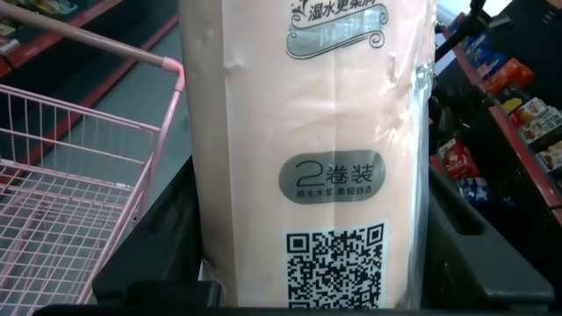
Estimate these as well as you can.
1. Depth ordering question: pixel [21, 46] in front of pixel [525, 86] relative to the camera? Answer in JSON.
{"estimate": true}
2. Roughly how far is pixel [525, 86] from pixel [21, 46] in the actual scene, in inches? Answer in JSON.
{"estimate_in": 75.2}
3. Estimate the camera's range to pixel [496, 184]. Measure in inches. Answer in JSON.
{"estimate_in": 47.1}
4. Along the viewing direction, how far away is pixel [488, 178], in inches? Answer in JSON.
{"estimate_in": 48.5}
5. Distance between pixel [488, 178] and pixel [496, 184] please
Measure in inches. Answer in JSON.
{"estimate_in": 1.7}
